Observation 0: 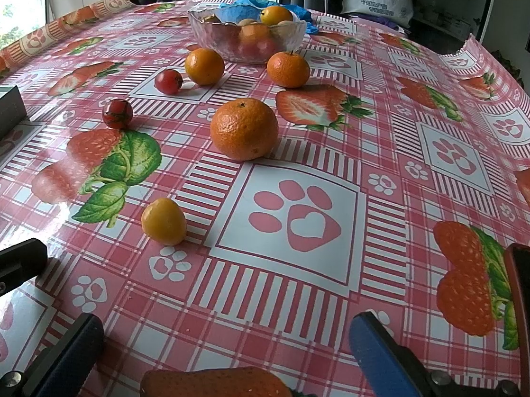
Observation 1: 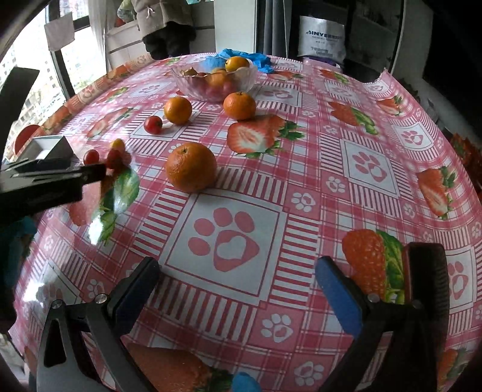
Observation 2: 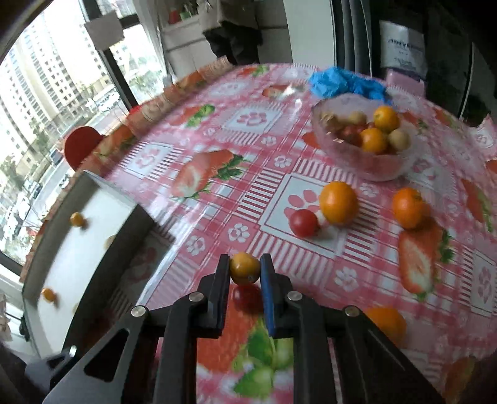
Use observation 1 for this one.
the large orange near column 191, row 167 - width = 0.040 m
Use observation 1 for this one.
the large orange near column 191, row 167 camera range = 0.124 m
